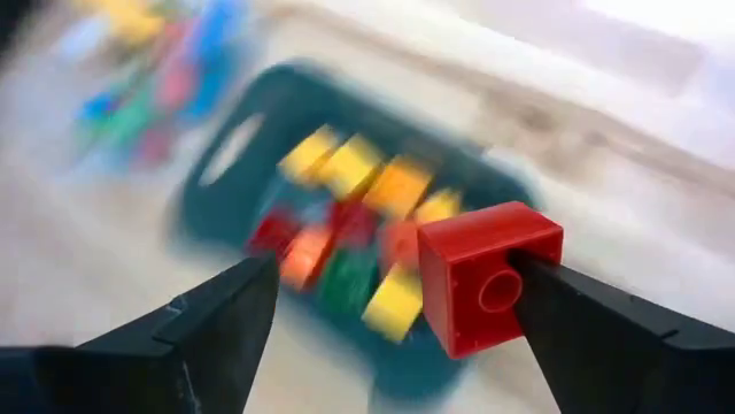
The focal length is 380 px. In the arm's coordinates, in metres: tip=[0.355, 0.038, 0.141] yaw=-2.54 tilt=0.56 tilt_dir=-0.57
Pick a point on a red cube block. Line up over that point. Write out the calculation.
Red cube block: at (488, 286)
Spot straight below the gripper: (433, 264)
Offset right in the image ≈ 0.024 m
Offset up in the image ≈ -0.004 m
Image right, in the arm's axes = (cos(yaw), sin(yaw)) = (cos(-2.54), sin(-2.54)) = (-0.824, -0.566)
Image up, in the arm's axes = (-sin(yaw), cos(yaw)) = (0.566, -0.824)
Move = offset right × image right + offset up × image up = 0.024 × (-0.824, -0.566) + (-0.004) × (0.566, -0.824) = (-0.022, -0.010) m
Goal = tip + move = (0.355, 0.038) + (-0.022, -0.010) = (0.333, 0.028) m
Distance to move = √((-0.022)² + (-0.010)²) = 0.024 m
Lined up before the move (within 0.02 m)? 0.024 ≥ 0.02, so no
